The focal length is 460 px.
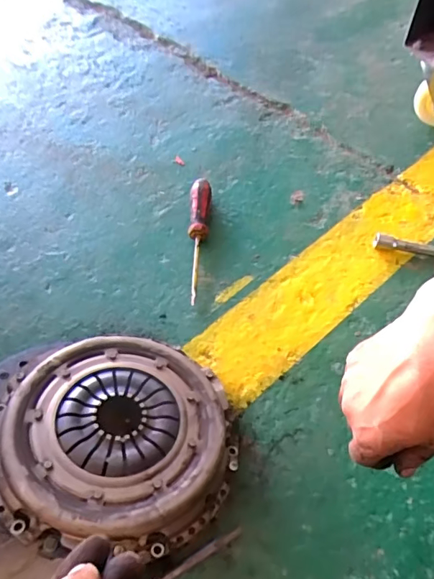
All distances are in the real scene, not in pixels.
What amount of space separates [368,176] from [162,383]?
487 millimetres

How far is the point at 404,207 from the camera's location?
723 mm

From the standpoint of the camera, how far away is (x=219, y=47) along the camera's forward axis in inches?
35.92

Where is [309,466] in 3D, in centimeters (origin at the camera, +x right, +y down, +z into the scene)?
(10.5, 20.2, 52.0)

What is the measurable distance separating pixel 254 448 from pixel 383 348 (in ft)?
0.87

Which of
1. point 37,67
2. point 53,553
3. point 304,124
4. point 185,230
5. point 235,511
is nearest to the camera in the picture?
point 53,553

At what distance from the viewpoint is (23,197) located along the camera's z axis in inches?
29.09

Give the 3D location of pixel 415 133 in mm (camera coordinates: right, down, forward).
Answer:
(348, -274, 798)

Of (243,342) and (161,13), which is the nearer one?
(243,342)

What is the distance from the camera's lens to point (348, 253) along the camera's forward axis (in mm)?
675

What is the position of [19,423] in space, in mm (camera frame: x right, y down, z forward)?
(-198, 134, 456)

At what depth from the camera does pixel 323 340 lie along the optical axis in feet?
1.97

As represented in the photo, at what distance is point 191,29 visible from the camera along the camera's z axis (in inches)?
37.38

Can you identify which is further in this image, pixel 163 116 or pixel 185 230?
pixel 163 116

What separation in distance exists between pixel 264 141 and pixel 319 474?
54.4 cm

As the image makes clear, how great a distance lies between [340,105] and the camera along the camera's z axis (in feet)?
2.77

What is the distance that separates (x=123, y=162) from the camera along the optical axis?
77.2 cm

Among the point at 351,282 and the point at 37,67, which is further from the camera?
the point at 37,67

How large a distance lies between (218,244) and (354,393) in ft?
1.29

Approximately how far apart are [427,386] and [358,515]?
0.913 ft

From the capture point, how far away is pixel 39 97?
2.829ft

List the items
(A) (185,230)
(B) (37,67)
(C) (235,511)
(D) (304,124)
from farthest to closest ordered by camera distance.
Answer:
(B) (37,67)
(D) (304,124)
(A) (185,230)
(C) (235,511)

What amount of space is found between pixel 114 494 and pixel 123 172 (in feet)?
1.70
